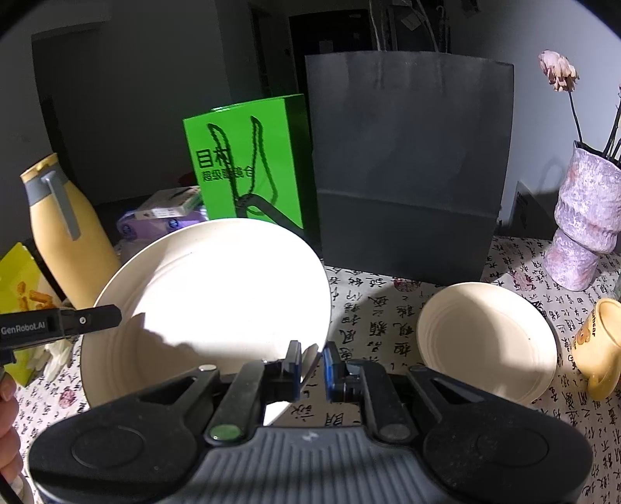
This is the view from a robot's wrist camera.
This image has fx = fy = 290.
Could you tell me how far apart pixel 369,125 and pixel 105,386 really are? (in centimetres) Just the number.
39.0
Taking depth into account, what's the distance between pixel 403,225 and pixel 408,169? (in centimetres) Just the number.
8.4
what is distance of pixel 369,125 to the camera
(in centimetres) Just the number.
32.6
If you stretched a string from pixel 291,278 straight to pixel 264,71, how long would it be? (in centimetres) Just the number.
379.9
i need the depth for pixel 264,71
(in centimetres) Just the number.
288.9
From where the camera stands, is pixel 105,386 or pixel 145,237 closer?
pixel 105,386
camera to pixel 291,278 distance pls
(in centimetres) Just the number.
20.0
